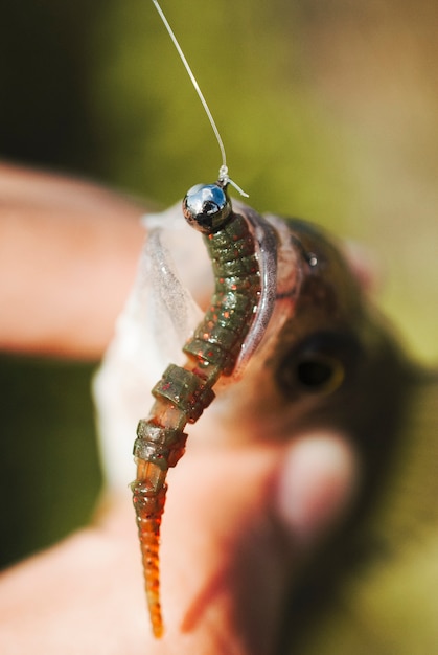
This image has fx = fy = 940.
distance the point at [281, 379] to the soft plastic worm lure @ [198, 366] (centimeters): 2.3
Distance (the point at [302, 258], the point at [256, 468]) (centimeters): 4.5
the soft plastic worm lure @ [198, 366] depth (from camera) (centimeters): 10.5
the point at [302, 258] camera range (centimeters): 11.6
estimated depth of the point at [256, 468] (centimeters): 14.9
the point at [285, 455] distance from viewpoint (centimeters): 15.2
the point at [281, 379] z distance from camera (centimeters): 12.5
